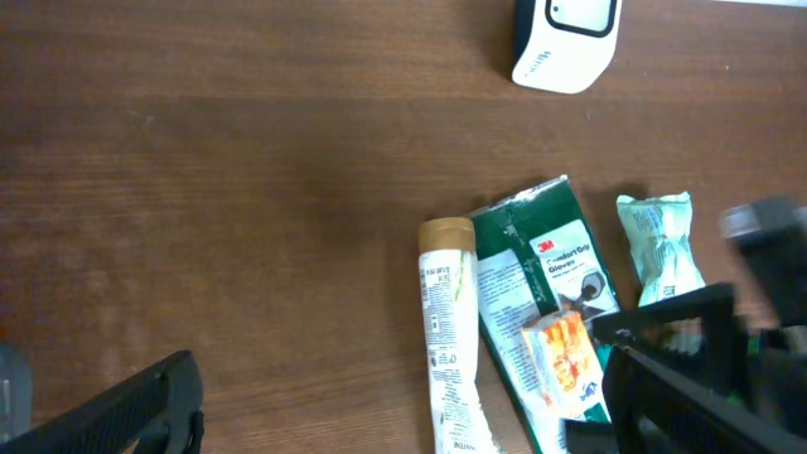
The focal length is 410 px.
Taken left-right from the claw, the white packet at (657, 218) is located 9 in right.
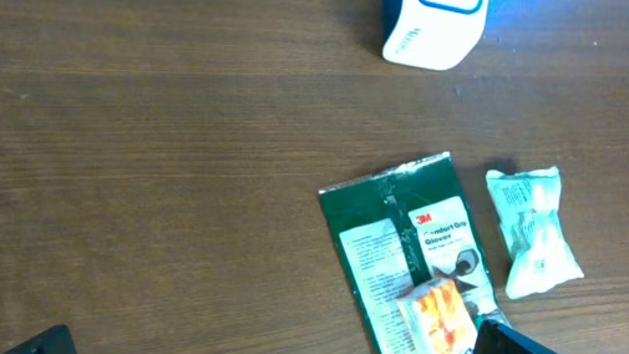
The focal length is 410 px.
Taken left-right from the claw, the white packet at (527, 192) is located 9 in right.
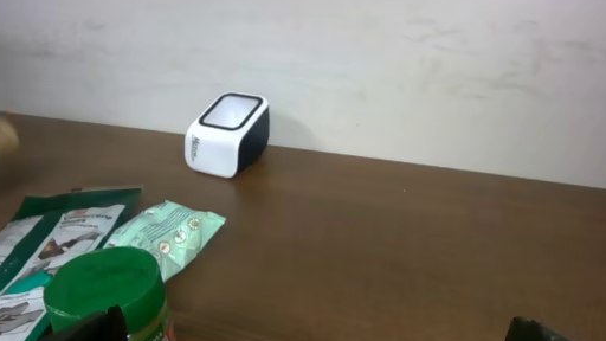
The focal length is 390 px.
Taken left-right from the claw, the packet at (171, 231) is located 5 in left.
